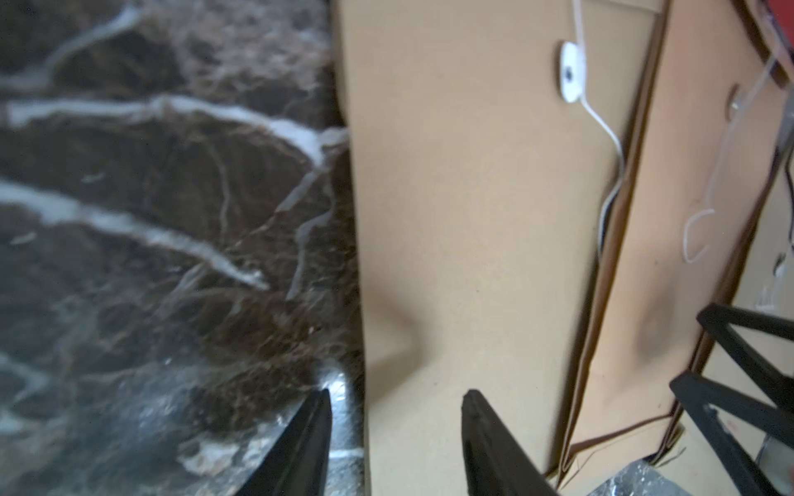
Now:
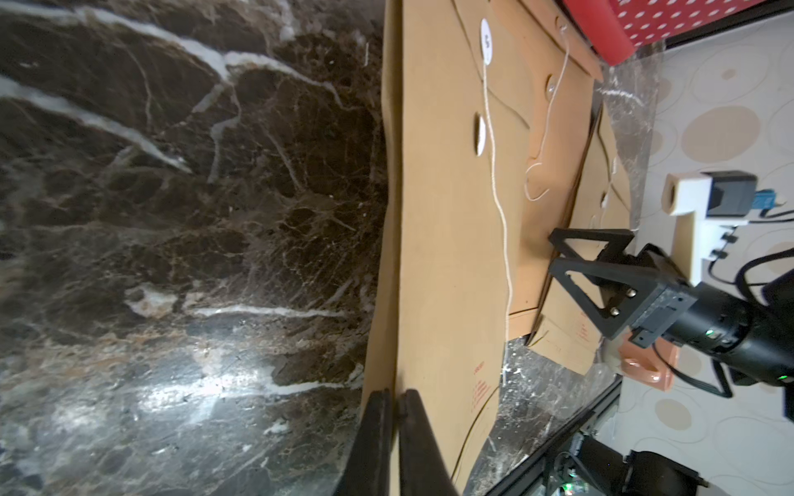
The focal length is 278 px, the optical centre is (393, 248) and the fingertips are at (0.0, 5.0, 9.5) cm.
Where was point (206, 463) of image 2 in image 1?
out of view
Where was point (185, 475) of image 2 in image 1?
out of view
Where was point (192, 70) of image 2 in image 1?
[280, 159]
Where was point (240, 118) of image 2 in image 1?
[332, 212]
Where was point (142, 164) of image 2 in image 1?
[210, 286]
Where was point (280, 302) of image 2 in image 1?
[358, 442]
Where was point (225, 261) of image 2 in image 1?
[298, 397]
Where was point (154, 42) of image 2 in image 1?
[237, 129]
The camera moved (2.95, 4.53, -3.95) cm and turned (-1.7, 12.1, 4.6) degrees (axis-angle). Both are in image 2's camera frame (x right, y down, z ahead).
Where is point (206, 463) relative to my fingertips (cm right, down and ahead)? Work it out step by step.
Match in image 1: out of view, so can't triangulate
Depth ≈ 13.8 cm
Right of the camera ≈ -9.3 cm
Down from the camera ≈ 10.1 cm
From the fingertips = (right, down, depth) − fingertips = (-9.3, 10.1, 13.8) − (0.0, 5.0, 9.5) = (-9.3, 5.1, 4.3) cm
Would the fingertips close on that exact spot? no
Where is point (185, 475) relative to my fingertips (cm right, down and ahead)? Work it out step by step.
Match in image 1: out of view, so can't triangulate
Depth ≈ 13.2 cm
Right of the camera ≈ -10.0 cm
Down from the camera ≈ 10.1 cm
From the fingertips = (right, down, depth) − fingertips = (-10.0, 10.1, 13.2) − (0.0, 5.0, 9.5) = (-10.0, 5.1, 3.7) cm
Would the fingertips close on that exact spot? no
